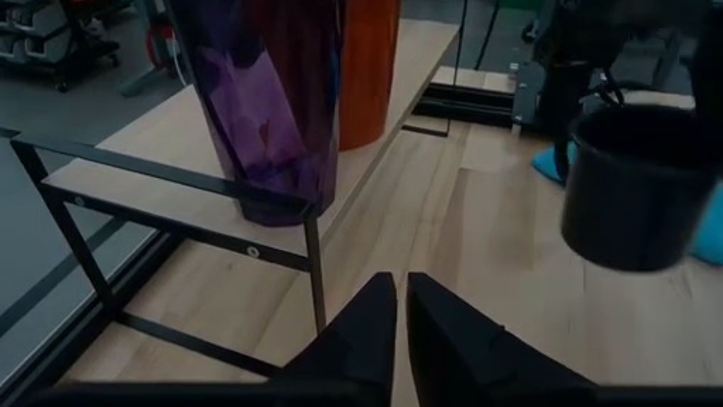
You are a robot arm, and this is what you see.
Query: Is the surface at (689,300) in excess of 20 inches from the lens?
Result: no
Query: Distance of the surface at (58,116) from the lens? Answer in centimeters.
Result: approx. 249.6 centimeters
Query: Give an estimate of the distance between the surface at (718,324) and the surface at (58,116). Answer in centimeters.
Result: approx. 293.5 centimeters
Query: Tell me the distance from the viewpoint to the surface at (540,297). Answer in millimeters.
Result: approx. 402 millimeters
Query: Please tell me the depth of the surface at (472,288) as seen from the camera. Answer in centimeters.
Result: approx. 41.1 centimeters
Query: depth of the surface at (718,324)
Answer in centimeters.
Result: approx. 37.7 centimeters
